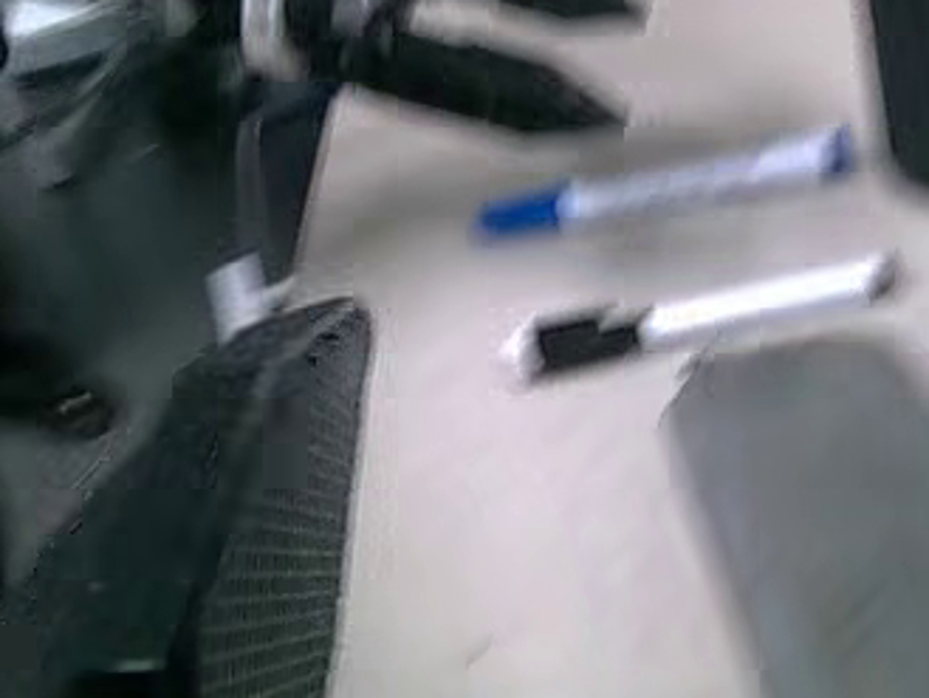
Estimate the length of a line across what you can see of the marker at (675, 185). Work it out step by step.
Actual size ~ 13.4 cm
Edges: (478, 225), (854, 149)
Size in the image = sqrt((854 - 478)**2 + (225 - 149)**2) = 384 px
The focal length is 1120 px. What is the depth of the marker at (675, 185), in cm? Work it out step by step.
Depth = focal length * actual size / size in the image = 1120 * 13.4 / 384 = 39.1 cm
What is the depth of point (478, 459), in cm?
29.8
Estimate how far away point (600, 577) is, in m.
0.253
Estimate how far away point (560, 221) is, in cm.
39.1
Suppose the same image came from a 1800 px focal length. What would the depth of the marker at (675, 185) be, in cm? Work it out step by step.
Depth = focal length * actual size / size in the image = 1800 * 13.4 / 384 = 62.8 cm
